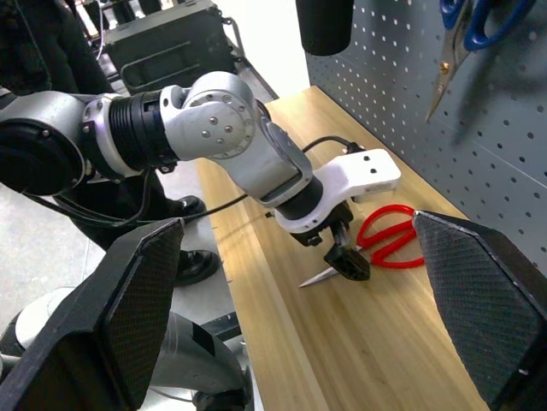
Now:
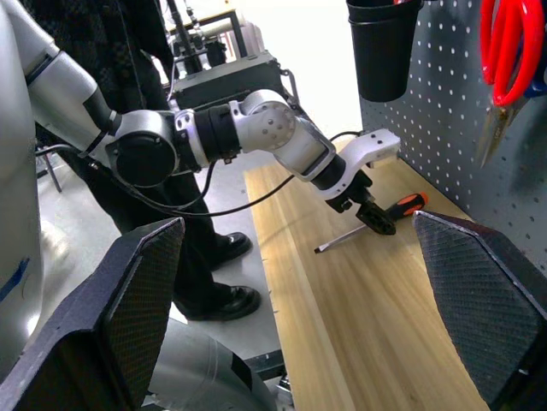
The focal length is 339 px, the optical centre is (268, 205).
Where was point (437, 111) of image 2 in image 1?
[382, 64]
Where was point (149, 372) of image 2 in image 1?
on the gripper
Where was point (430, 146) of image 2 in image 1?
[376, 101]
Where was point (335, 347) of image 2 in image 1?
[291, 311]
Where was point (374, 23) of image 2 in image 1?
out of view
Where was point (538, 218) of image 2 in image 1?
[476, 171]
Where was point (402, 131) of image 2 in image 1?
[348, 85]
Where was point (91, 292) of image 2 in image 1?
on the gripper
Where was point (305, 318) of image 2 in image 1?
[260, 285]
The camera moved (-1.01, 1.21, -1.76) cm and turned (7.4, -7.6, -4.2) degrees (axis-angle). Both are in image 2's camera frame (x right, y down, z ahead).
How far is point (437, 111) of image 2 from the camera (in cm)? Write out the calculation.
Match in image 1: (382, 64)
Lens distortion: small
With the camera's turn undone = (382, 64) rotated by (-7.4, 7.6, 4.2) degrees = (437, 117)
Disparity in y = 117 - 111 = 6 px, too small to triangulate
Depth: about 44.8 cm
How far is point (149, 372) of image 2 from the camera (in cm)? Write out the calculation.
Match in image 1: it moves with the camera, so can't triangulate
Depth: about 7.4 cm
